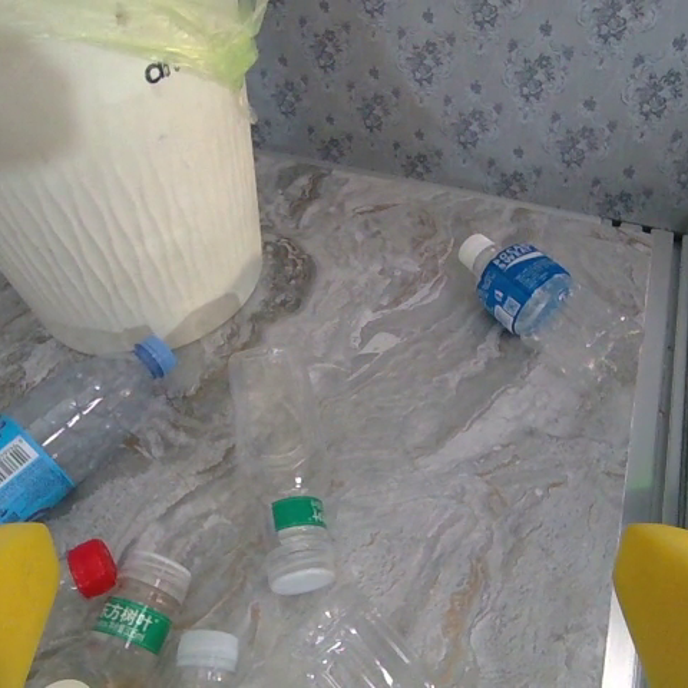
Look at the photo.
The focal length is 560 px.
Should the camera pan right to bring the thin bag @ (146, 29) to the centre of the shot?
No.

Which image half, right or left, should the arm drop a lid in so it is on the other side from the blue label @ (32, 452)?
Right.

